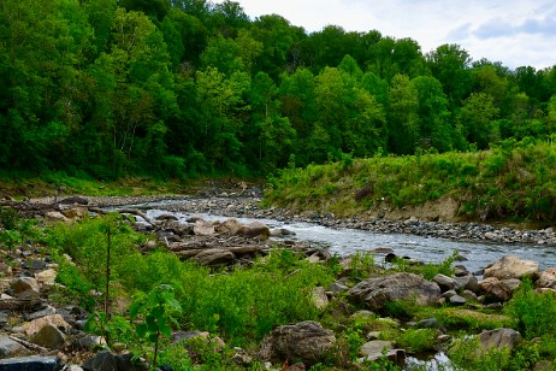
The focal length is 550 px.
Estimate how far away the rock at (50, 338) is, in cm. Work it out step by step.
Endpoints: (30, 338), (65, 338)
True size ~ 36.1 cm
Size in pixels = 65 - 30 = 35 px
Depth = focal length * true size / size in pixels = 550 * 36.1 / 35 = 567.3 cm
